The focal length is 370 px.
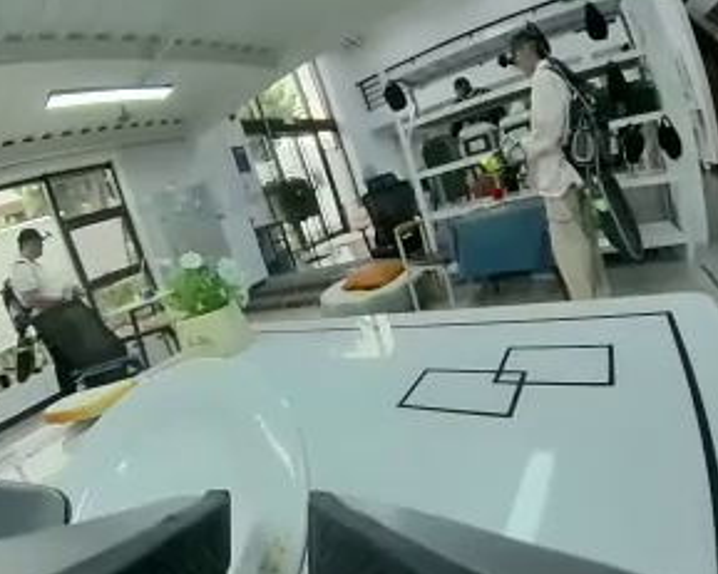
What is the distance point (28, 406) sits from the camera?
2.952 m

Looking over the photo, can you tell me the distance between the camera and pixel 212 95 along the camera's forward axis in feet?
14.052

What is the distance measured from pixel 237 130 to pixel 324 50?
2.293 meters

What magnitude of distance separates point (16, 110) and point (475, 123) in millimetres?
4135

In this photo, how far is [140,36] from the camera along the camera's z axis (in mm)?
2436

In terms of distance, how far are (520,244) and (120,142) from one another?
4597mm

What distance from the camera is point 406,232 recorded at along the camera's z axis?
315.5 cm

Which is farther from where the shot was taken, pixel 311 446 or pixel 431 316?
pixel 431 316

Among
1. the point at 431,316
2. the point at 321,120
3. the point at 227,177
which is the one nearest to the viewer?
the point at 431,316

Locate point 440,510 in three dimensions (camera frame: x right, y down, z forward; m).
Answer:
(0.051, 0.125, 0.195)

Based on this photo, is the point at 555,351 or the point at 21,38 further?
the point at 21,38

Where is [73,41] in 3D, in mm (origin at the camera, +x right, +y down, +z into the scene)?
(-2005, -1920, 1999)

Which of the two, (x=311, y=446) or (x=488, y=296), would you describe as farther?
(x=488, y=296)

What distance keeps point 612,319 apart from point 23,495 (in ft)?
1.528

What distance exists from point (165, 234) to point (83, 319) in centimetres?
270.5

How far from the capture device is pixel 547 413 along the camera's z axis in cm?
25.3

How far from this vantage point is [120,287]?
13.525 ft

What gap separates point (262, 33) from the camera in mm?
3300

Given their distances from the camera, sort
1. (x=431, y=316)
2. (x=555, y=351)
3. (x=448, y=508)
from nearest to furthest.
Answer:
(x=448, y=508) → (x=555, y=351) → (x=431, y=316)

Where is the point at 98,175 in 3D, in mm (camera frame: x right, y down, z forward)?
(-3246, -1509, 3931)

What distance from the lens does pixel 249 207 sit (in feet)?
17.468

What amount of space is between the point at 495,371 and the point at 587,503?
0.545 ft

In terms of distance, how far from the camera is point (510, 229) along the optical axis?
216.5 cm
